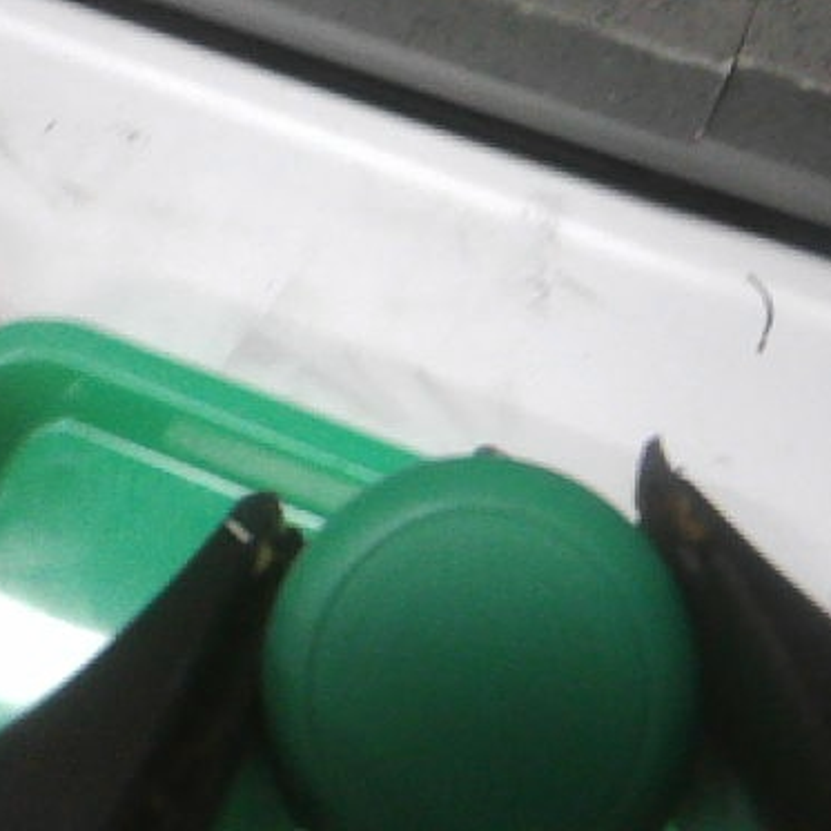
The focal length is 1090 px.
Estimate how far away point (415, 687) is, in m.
0.092
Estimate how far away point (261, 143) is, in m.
0.379
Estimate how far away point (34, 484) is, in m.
0.325
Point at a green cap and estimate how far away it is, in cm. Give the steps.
Pixel: (482, 669)
Opposite edges: (268, 642), (691, 642)
Size in pixels = 691 - 268 = 423 px
Physical size ≈ 3.5 cm
Distance = focal length × physical size / size in pixels = 1090 × 3.5 / 423 = 9.0 cm
